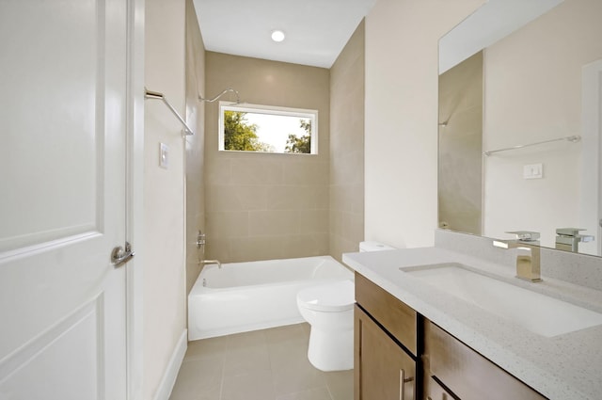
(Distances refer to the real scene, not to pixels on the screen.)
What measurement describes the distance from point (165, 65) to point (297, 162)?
5.79 feet

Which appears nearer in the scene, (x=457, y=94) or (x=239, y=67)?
(x=457, y=94)

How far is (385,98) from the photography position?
1.87m

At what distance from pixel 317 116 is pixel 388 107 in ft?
4.26

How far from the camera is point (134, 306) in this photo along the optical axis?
866mm

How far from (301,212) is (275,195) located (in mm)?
401

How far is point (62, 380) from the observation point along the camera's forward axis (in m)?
0.55

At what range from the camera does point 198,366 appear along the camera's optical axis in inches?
63.6

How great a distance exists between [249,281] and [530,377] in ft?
8.53

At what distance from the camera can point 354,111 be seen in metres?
2.39

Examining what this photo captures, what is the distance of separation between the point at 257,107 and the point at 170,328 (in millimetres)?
2358

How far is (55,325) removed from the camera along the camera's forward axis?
53 centimetres

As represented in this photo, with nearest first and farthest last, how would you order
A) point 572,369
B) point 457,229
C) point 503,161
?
1. point 572,369
2. point 503,161
3. point 457,229

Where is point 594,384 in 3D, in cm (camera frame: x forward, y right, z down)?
(35, 44, 28)

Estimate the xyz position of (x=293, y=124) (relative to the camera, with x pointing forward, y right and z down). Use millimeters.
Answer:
(2977, -91, -972)

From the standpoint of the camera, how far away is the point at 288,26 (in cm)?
224

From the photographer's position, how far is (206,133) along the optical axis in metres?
2.64

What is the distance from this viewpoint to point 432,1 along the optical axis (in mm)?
1385

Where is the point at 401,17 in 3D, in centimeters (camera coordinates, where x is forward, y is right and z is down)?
(166, 72, -132)

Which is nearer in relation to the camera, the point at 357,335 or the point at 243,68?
the point at 357,335

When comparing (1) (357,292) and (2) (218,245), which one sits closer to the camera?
(1) (357,292)

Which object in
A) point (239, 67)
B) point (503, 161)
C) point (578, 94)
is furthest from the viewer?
point (239, 67)

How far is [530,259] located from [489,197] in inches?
13.4
